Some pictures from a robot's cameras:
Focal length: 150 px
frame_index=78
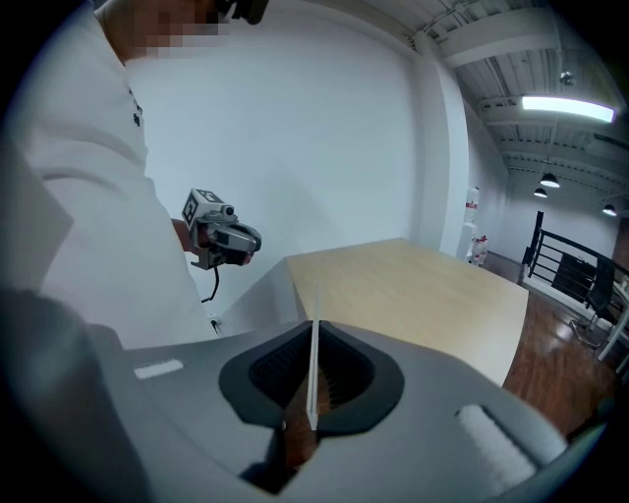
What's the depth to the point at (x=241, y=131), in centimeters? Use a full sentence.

The distance from the camera to the point at (x=241, y=131) comes out to 62.0 cm.

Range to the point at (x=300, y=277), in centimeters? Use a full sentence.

Looking through the camera, the point at (x=300, y=277) is about 70.1 cm away.

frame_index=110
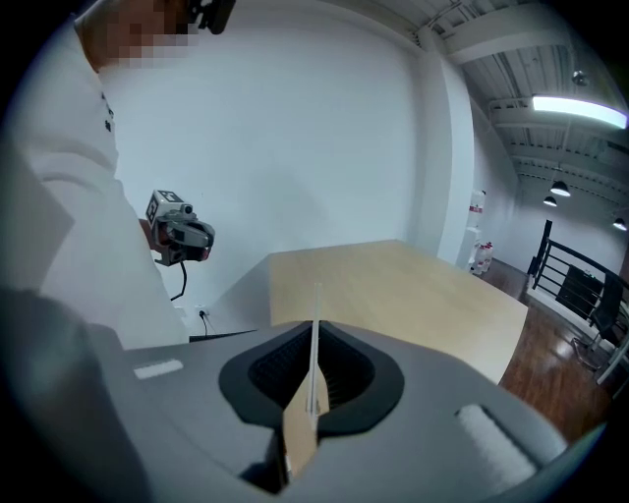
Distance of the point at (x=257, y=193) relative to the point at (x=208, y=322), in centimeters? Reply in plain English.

Straight-line distance, the point at (x=208, y=322) to the point at (x=257, y=193): 107.7 cm.

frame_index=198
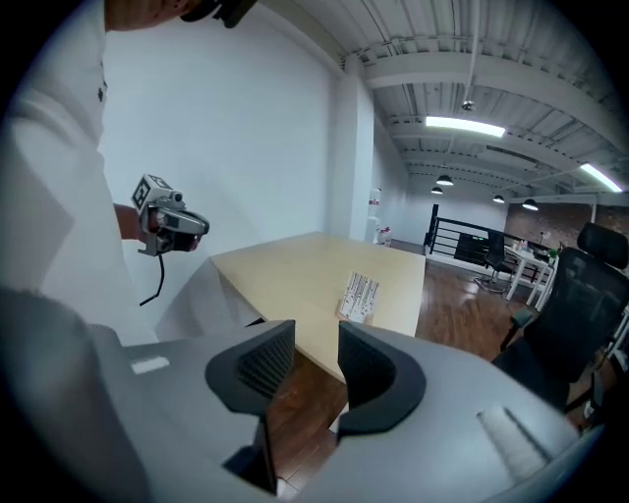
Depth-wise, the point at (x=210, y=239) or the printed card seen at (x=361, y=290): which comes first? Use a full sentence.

Of the point at (x=210, y=239) and the printed card seen at (x=361, y=290), the lower depth value goes to the printed card seen at (x=361, y=290).

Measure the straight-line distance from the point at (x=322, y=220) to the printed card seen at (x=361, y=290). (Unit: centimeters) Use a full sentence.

The estimated distance from the printed card seen at (x=361, y=290) to the point at (x=322, y=220) is 127.3 cm.

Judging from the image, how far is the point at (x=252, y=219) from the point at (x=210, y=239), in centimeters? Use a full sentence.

The distance from the point at (x=252, y=219) to the point at (x=210, y=239) is 30.1 cm.

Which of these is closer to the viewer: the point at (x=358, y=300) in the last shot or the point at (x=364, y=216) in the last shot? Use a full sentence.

Between the point at (x=358, y=300) in the last shot and the point at (x=364, y=216) in the last shot, the one that comes first in depth is the point at (x=358, y=300) in the last shot.

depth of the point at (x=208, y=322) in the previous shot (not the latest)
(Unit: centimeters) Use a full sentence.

The point at (x=208, y=322) in the previous shot (not the latest) sits 97.7 cm from the camera.

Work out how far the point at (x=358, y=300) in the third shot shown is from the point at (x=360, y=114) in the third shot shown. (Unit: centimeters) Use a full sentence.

The point at (x=358, y=300) in the third shot shown and the point at (x=360, y=114) in the third shot shown sit about 182.3 cm from each other.

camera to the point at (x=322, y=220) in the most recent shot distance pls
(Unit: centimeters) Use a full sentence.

The point at (x=322, y=220) in the most recent shot is at a depth of 157.1 cm.

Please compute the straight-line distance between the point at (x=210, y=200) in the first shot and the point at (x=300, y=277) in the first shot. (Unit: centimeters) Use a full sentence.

The real-world distance between the point at (x=210, y=200) in the first shot and the point at (x=300, y=277) in the first shot is approximately 51.3 cm.

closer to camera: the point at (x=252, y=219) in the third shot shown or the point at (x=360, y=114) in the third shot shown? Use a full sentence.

In the comparison between the point at (x=252, y=219) in the third shot shown and the point at (x=360, y=114) in the third shot shown, the closer to the camera is the point at (x=252, y=219) in the third shot shown.

